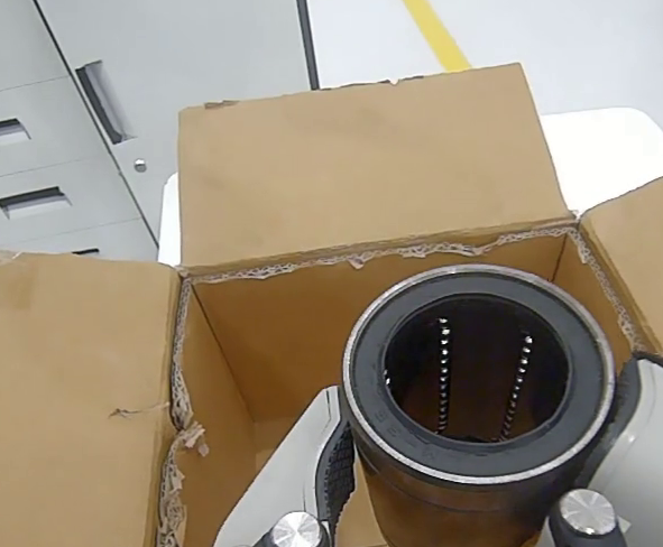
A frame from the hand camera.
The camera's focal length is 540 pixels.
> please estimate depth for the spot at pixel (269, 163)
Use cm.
35.7 centimeters
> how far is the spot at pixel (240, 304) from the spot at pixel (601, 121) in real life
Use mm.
566 millimeters
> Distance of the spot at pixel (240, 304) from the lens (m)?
0.340 meters
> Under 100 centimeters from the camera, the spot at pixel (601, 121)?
Yes
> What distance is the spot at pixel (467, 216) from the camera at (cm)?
32.7 centimeters
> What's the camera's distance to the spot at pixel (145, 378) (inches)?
10.4 inches
